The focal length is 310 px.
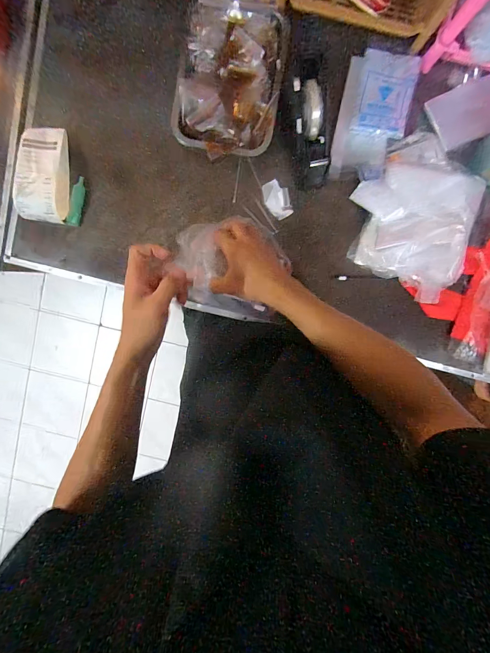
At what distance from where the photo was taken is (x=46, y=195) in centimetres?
62.0

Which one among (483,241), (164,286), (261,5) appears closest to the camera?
(164,286)

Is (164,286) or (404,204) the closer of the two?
(164,286)

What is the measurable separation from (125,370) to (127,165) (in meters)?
0.470

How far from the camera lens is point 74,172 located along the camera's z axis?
2.091 ft

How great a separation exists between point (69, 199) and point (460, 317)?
85.1cm

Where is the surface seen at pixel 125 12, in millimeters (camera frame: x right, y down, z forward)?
(-223, -584, 575)

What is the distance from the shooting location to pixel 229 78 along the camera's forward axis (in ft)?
1.928

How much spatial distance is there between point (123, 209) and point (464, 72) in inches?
28.60

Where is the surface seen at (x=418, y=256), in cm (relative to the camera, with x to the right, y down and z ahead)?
(34.3, -13.9, 61.4)

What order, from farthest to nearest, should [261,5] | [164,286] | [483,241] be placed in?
[483,241] > [261,5] > [164,286]

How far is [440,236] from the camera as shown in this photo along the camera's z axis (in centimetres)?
58.9

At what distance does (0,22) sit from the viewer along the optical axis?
0.590 m

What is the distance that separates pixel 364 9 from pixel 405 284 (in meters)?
0.507

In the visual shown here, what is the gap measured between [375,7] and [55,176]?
676 mm

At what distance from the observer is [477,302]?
0.635 m

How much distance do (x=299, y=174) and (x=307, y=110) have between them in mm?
119

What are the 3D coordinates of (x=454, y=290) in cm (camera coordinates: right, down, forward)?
(44.4, -7.6, 65.5)

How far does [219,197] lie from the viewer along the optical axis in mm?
645

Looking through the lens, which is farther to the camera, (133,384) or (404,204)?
(404,204)

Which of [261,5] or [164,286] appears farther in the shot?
[261,5]

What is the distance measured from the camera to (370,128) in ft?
1.984

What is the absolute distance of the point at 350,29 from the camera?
1.901 feet
